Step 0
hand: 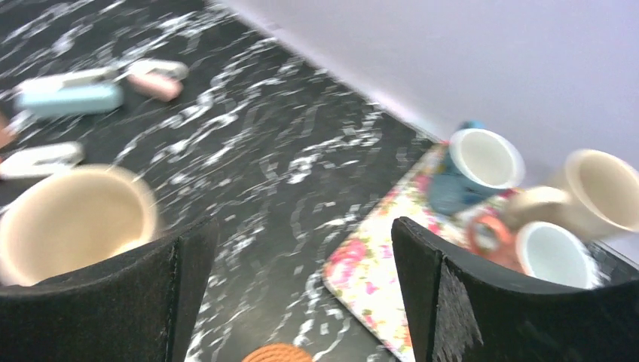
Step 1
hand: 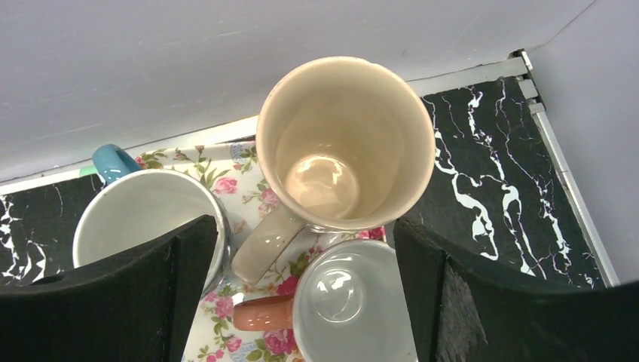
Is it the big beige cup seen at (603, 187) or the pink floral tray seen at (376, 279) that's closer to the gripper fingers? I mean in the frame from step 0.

The pink floral tray.

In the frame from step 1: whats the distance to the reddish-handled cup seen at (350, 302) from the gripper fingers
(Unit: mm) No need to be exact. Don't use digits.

One hundred thirty millimetres.

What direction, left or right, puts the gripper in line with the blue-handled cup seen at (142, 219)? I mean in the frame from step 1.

Left.

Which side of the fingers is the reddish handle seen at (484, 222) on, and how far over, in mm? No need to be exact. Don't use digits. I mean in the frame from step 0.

One hundred ninety-nine millimetres right.

